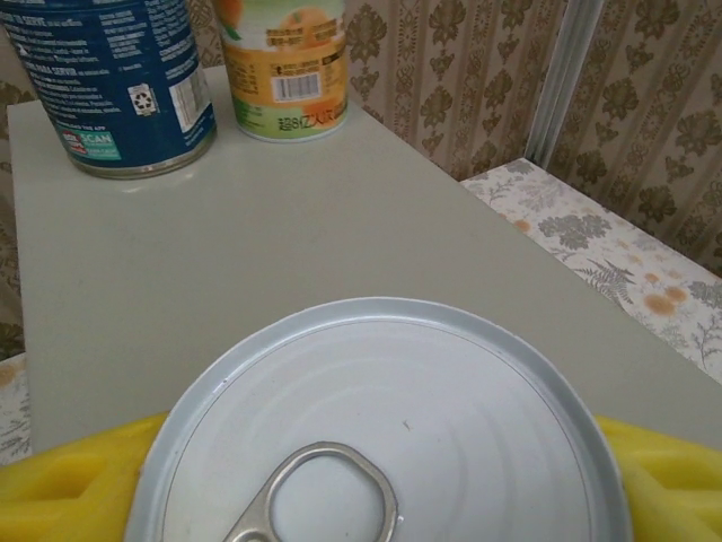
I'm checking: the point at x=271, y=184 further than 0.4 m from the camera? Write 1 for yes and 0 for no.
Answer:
0
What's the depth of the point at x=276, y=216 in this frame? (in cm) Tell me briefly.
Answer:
Measured from the camera, the point at x=276, y=216 is 22 cm away.
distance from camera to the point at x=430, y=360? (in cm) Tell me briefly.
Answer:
Relative to the camera, the point at x=430, y=360 sits at a depth of 8 cm.
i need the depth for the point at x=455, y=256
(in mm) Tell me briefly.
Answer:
In camera coordinates, the point at x=455, y=256 has a depth of 198 mm.
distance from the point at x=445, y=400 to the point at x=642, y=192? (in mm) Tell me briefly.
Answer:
Between the point at x=445, y=400 and the point at x=642, y=192, the distance is 885 mm.
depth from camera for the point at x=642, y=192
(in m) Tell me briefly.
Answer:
The point at x=642, y=192 has a depth from the camera of 0.79 m.
